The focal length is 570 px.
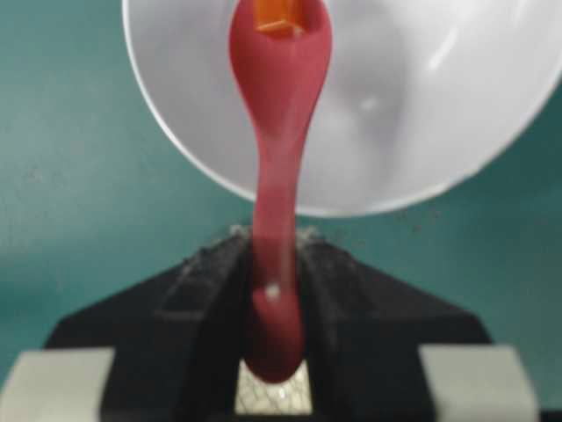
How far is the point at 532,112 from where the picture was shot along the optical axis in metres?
0.169

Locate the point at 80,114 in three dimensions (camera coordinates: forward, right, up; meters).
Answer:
(0.300, -0.104, 0.055)

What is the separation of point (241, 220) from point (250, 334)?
134mm

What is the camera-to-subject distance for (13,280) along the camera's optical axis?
1.054ft

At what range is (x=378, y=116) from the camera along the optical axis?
0.782 ft

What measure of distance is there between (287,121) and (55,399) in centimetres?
11.5

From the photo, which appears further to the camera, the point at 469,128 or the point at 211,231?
the point at 211,231

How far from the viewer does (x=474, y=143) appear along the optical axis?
185 mm

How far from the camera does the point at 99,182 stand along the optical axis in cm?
30.0

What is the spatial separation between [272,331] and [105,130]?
18.9cm

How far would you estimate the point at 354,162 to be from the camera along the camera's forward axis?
0.733 feet

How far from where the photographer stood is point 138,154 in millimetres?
292

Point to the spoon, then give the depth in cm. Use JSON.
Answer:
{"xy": [278, 157], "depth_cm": 16.6}

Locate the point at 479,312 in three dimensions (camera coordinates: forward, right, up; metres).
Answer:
(0.249, 0.088, -0.041)

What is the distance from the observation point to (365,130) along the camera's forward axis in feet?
0.776

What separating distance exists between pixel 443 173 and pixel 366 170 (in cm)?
3.6

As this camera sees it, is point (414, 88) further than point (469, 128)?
Yes

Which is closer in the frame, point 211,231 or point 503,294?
point 503,294

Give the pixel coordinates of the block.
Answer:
(278, 13)
